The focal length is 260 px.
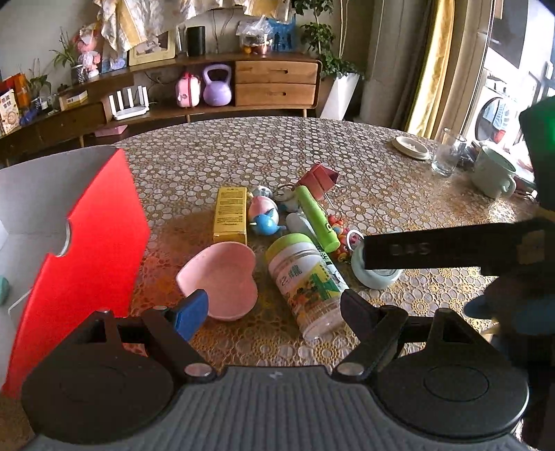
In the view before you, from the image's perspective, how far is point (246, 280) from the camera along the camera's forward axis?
21.0 centimetres

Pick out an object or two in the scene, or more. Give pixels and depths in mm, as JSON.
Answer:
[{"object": "small blue whale toy", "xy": [267, 224], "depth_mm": 246}, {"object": "red box", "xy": [86, 249], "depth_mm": 143}, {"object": "pink clip", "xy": [317, 177], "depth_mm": 281}, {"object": "pink heart-shaped dish", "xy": [220, 278], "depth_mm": 219}, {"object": "jar", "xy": [305, 280], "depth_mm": 185}, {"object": "table", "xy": [278, 146], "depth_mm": 416}]

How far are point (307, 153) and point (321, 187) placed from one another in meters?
0.144

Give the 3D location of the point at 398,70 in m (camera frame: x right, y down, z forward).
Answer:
(0.785, -1.026, 1.288)

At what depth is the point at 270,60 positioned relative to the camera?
4.159 feet

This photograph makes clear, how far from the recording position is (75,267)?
129 mm

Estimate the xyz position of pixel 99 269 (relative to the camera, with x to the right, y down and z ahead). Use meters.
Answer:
(-0.129, 0.028, 0.159)

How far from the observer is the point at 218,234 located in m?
0.231

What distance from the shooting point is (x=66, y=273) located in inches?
4.68

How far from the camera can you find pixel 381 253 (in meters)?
0.127

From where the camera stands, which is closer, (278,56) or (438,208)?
(438,208)

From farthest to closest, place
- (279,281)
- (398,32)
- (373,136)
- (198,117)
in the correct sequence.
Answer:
(198,117), (398,32), (373,136), (279,281)

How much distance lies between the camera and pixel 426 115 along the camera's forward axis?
1340 millimetres

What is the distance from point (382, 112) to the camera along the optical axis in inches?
61.31

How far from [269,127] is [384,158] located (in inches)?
8.77

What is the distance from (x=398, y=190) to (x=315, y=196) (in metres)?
0.152

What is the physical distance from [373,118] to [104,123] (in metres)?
1.810

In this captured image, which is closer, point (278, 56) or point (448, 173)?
point (448, 173)
